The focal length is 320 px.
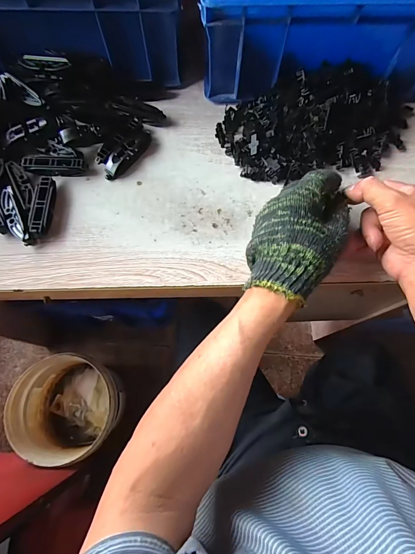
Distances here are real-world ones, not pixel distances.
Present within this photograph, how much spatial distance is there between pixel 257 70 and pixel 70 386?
96.8 centimetres

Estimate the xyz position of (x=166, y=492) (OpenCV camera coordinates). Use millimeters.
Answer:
(-33, 174, 256)

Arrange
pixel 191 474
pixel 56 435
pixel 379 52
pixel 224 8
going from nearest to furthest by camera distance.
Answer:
pixel 191 474 < pixel 224 8 < pixel 379 52 < pixel 56 435

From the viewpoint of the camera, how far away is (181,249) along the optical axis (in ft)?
1.242

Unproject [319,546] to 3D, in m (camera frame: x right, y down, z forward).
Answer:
(0.088, 0.211, 0.248)

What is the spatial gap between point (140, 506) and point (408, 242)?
0.321 metres

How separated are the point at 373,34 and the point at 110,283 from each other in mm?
425

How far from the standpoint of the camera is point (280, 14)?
344mm

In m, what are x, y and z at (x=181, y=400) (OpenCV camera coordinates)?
(-0.023, 0.110, 0.282)

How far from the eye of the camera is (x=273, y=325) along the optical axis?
294 mm

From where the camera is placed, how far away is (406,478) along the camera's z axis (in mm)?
293

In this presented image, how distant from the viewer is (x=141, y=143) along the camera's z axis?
1.344 feet

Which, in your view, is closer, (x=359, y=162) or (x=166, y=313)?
(x=359, y=162)

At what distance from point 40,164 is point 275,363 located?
35.77 inches

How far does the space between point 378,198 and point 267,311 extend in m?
0.157

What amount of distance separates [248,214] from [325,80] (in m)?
0.191

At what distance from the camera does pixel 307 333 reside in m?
1.101

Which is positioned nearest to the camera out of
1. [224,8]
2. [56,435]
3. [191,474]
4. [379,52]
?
[191,474]

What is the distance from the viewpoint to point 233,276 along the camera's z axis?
367 mm

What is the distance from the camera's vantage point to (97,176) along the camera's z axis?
0.408m

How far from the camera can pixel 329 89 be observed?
388 millimetres

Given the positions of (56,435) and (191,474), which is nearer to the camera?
(191,474)

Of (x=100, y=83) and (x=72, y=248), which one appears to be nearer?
(x=72, y=248)
